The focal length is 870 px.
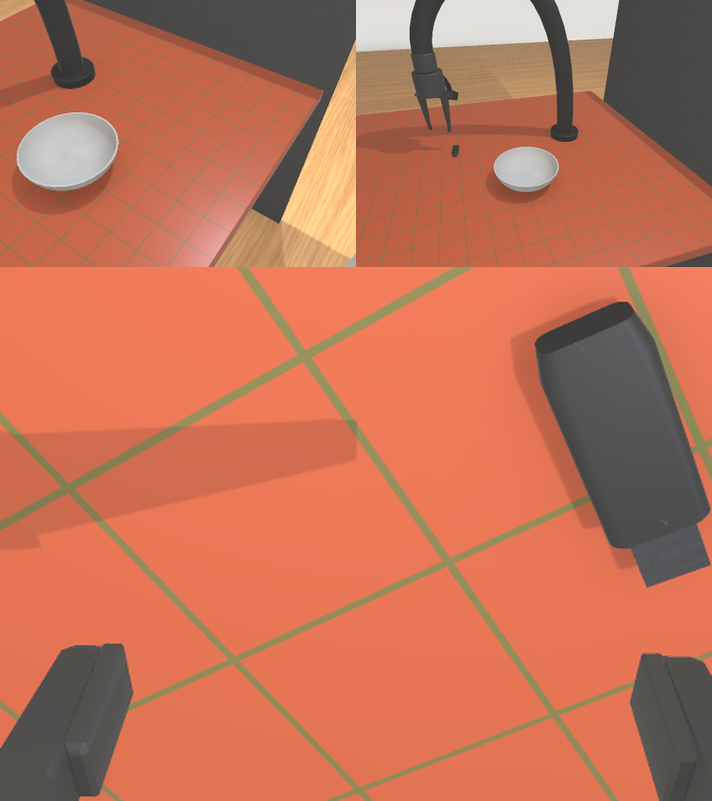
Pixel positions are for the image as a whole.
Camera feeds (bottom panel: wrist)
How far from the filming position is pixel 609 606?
16.9 cm

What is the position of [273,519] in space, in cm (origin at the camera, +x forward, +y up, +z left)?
(15.7, 0.3, 1.5)

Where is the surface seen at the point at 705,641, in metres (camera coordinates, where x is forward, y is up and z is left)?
(0.175, -0.022, -0.071)

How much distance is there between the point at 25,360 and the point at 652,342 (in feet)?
0.320

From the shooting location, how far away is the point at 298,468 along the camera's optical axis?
0.150 m

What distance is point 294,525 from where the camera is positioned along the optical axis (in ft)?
0.517

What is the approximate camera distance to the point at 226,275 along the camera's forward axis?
12.9cm

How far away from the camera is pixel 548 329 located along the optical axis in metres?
0.134

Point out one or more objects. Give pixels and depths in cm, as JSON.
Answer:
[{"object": "plug", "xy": [626, 438], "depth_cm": 13.7}]

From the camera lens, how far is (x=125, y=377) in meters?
0.140

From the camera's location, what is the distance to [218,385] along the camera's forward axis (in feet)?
0.461

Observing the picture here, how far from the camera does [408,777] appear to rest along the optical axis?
201 mm

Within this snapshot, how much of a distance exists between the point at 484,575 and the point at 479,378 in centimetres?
4.2

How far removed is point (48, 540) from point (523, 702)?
101mm
